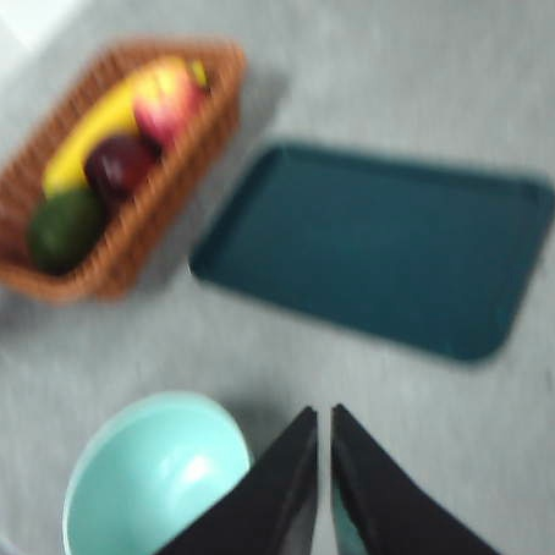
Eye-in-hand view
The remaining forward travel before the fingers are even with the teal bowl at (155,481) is 8 in.
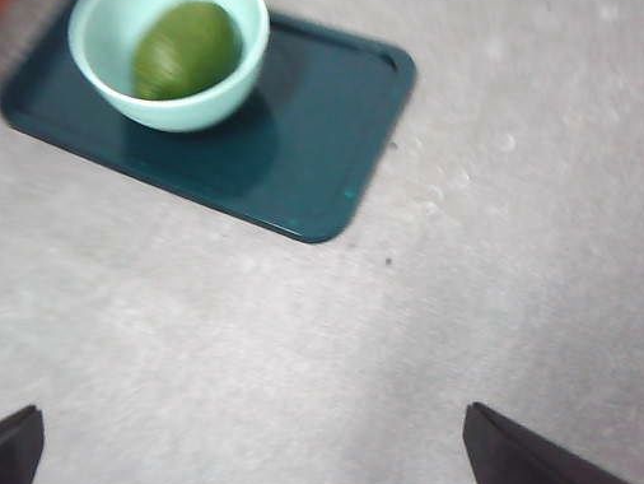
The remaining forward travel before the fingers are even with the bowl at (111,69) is 11 in.
